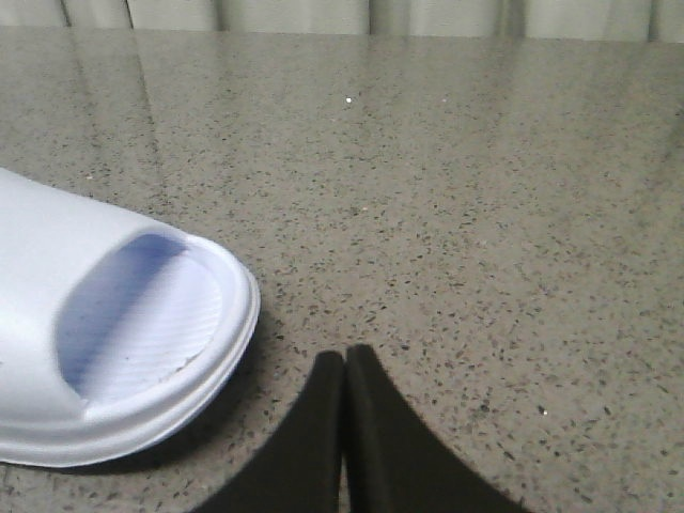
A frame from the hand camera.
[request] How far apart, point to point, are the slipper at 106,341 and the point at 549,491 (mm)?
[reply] 136 millimetres.
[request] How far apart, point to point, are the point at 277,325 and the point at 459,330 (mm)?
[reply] 69 millimetres.
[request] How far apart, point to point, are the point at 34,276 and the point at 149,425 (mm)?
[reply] 55 millimetres.
